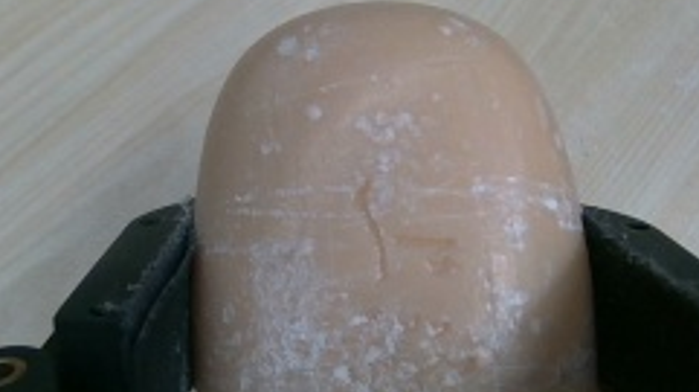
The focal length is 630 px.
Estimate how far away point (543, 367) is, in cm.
7.5
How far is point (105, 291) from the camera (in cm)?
7.2
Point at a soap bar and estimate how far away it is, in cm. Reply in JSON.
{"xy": [395, 352], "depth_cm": 7.3}
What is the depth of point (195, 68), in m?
0.19
